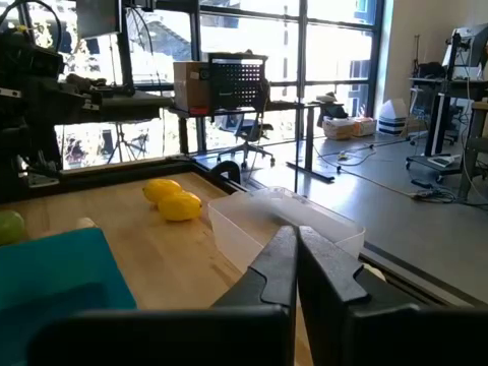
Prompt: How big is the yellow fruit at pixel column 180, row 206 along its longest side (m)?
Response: 0.068 m

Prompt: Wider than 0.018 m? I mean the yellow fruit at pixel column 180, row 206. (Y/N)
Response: Y

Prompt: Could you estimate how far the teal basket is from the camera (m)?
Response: 0.349 m

